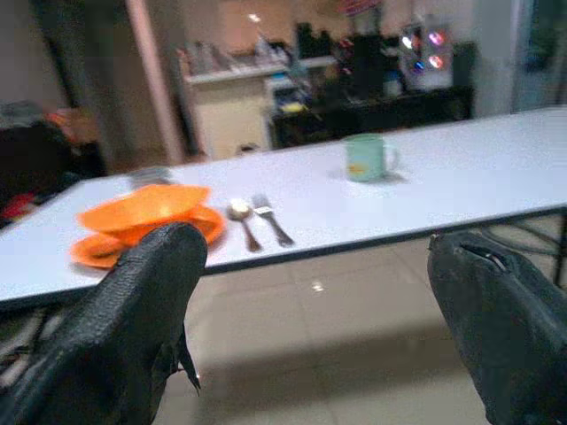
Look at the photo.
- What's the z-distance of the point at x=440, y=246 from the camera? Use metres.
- 0.093 metres
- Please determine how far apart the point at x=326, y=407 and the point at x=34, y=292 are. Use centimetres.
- 73.6 centimetres
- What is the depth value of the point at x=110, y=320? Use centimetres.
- 6.0 centimetres
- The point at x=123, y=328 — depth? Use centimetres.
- 6.2 centimetres
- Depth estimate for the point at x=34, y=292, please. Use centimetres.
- 51.0 centimetres
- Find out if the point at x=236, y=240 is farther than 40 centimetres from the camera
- yes
